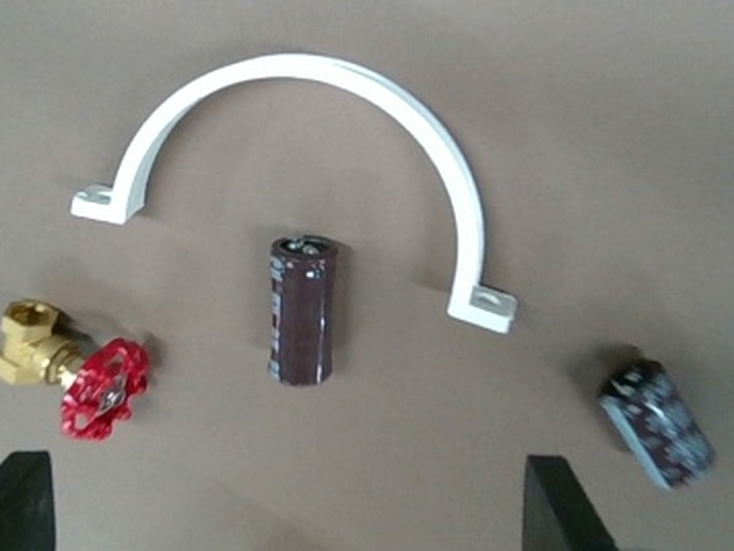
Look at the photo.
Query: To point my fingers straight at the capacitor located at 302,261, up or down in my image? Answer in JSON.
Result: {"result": "up"}
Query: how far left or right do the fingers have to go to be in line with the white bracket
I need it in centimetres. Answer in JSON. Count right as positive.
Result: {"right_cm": 7.0}
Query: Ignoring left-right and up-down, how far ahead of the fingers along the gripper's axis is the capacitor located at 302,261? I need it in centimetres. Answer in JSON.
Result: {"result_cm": 18.0}
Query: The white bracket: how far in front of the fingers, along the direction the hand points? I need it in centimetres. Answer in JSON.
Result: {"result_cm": 17.3}
